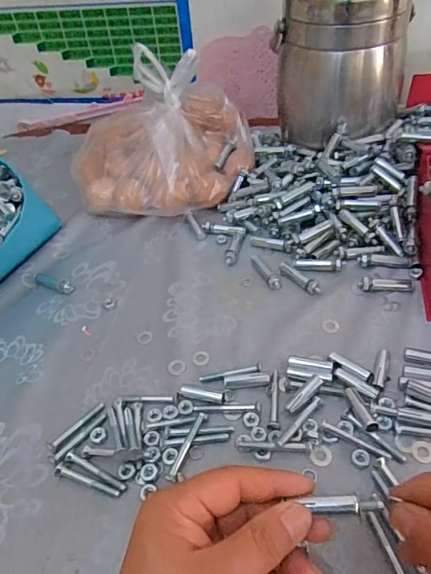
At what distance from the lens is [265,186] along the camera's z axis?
0.56 m

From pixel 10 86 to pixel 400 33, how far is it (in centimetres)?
65.7

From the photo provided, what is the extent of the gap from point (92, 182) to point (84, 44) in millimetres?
307

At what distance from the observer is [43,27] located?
0.72m

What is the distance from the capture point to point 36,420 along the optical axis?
38.9 centimetres

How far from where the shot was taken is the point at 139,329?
1.476 ft

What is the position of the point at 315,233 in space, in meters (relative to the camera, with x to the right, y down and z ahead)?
(0.113, -0.060, 0.502)

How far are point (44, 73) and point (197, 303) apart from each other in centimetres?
57.2

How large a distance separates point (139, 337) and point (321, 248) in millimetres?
226

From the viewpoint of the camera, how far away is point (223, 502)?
9.47 inches

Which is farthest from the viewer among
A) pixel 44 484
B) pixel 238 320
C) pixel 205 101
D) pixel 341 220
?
pixel 205 101

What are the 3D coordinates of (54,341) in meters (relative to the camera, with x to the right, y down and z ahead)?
(-0.165, 0.056, 0.453)

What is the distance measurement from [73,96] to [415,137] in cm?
58.9

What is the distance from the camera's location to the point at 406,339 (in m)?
0.41

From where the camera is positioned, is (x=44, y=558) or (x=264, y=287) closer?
(x=44, y=558)

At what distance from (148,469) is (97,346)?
0.14m

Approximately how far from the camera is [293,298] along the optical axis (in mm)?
458

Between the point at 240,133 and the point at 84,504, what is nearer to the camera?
the point at 84,504

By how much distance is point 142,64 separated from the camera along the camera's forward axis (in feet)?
1.70

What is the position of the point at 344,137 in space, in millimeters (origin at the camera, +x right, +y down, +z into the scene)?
(161, -187, 553)

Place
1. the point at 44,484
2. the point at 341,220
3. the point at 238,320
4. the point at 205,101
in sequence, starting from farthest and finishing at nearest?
the point at 205,101 → the point at 341,220 → the point at 238,320 → the point at 44,484

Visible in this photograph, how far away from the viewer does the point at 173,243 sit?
21.46 inches

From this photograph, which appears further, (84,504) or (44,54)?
(44,54)
